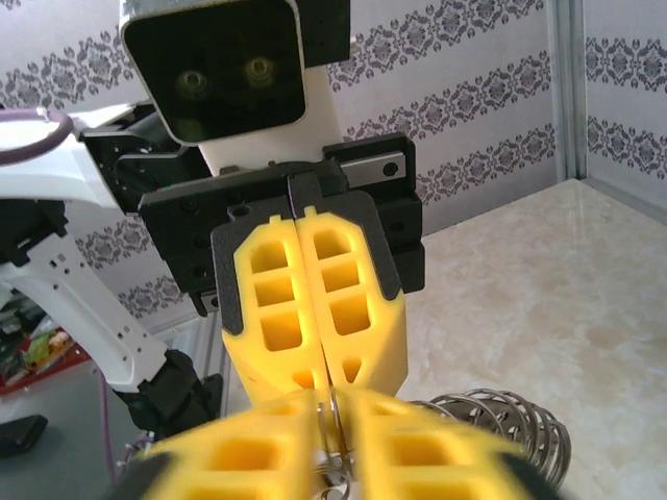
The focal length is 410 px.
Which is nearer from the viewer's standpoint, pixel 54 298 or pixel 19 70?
pixel 54 298

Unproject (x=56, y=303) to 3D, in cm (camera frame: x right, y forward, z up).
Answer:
(-28.1, 41.2, -5.0)

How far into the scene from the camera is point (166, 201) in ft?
0.445

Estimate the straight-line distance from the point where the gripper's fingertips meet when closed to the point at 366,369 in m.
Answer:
0.012

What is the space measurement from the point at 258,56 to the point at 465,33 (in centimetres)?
68.7

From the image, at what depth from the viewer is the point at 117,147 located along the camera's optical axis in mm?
236

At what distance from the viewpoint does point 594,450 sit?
0.394 m

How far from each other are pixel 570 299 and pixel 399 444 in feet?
1.884

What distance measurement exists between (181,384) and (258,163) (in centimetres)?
45.2

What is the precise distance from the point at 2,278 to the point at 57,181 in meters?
0.175

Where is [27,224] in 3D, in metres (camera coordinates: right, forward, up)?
(-0.285, 0.378, 0.028)

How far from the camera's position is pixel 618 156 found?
27.52 inches

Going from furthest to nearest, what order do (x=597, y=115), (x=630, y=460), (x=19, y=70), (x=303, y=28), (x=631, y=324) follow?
(x=597, y=115)
(x=19, y=70)
(x=631, y=324)
(x=630, y=460)
(x=303, y=28)

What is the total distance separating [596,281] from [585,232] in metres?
0.120

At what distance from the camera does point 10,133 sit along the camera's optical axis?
0.949ft

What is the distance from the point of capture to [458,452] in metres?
0.068

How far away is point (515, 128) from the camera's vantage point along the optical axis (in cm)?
76.9

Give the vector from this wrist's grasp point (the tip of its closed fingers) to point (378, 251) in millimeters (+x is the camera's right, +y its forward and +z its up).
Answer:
(12, 26, 36)

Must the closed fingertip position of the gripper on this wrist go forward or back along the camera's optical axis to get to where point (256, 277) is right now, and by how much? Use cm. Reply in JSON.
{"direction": "forward", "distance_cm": 2.2}

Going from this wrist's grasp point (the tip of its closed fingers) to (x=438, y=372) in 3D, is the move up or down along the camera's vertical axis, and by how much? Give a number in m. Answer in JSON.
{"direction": "down", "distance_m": 0.118}

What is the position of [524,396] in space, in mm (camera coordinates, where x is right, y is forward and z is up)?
(217, 463, -162)

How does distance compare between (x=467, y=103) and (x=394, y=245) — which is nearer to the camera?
(x=394, y=245)

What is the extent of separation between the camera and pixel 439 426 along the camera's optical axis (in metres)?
0.072

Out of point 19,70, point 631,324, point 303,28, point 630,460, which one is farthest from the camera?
point 19,70

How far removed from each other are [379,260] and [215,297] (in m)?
0.085

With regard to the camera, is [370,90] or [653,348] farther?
[370,90]

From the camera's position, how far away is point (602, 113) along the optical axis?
697mm
